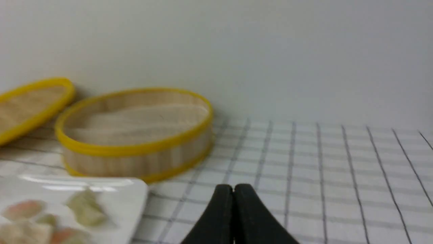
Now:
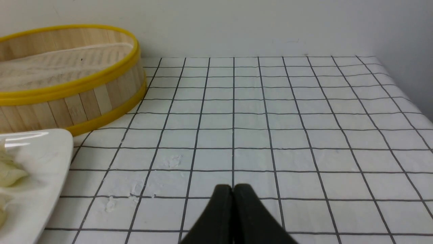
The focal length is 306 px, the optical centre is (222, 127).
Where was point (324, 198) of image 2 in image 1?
out of view
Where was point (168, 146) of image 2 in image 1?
hidden
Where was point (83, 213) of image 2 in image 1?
out of view
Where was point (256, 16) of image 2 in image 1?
[318, 86]
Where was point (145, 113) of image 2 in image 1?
[208, 169]
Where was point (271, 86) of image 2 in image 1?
[329, 154]
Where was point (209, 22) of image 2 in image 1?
[273, 89]
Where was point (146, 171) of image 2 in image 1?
hidden
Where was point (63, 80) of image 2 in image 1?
[144, 134]
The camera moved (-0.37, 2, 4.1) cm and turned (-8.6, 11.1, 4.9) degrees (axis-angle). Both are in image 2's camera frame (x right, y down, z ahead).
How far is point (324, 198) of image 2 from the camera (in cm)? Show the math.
Same point in image 1: out of view, so can't triangulate
Depth by eye ≈ 29.6 cm
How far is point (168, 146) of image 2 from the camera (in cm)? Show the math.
Same point in image 1: hidden, so can't triangulate
Depth by eye ≈ 37.3 cm
